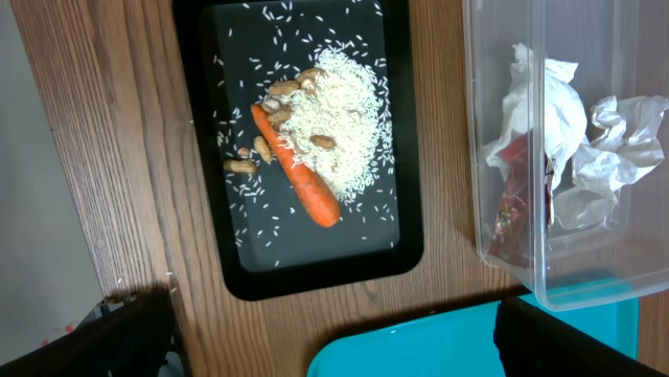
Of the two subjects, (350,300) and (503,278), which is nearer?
(350,300)

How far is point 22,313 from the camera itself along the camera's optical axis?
302 mm

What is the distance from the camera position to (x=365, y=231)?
0.350 metres

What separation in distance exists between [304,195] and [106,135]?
0.587ft

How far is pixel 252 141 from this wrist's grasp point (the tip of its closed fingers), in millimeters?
241

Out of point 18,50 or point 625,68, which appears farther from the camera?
point 625,68

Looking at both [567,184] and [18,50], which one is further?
[567,184]

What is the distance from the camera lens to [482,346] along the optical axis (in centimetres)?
40.4

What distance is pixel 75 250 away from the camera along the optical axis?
0.302m

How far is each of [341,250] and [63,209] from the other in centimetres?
25.5

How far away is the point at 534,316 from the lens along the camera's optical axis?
0.079 metres

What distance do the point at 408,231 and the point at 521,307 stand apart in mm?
275

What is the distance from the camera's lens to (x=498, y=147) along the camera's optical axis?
0.327m

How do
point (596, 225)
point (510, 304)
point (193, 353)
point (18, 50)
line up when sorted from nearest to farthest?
1. point (510, 304)
2. point (18, 50)
3. point (193, 353)
4. point (596, 225)

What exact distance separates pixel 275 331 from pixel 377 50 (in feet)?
0.980

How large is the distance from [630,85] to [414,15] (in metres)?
0.256

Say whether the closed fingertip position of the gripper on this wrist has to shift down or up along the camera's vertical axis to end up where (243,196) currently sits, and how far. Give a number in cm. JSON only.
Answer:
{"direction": "up", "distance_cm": 2.7}

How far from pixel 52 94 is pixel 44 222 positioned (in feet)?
0.361

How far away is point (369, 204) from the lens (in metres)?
0.344

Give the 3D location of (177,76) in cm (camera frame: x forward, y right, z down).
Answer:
(29.1, -13.7, -9.7)

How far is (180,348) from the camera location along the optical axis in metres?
0.336

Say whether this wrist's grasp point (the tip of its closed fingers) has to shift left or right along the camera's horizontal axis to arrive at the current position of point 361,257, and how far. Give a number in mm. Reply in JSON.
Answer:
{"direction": "right", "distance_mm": 27}

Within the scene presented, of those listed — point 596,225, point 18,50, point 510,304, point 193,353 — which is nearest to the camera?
point 510,304

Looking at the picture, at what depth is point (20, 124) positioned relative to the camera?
0.910ft

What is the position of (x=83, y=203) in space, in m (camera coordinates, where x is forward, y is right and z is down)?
(0.297, -0.223, 0.012)

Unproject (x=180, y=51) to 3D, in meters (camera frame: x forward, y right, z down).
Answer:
(0.286, -0.132, -0.117)

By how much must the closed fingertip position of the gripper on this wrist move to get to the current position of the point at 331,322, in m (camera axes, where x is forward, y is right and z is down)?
(0.268, -0.003, 0.108)
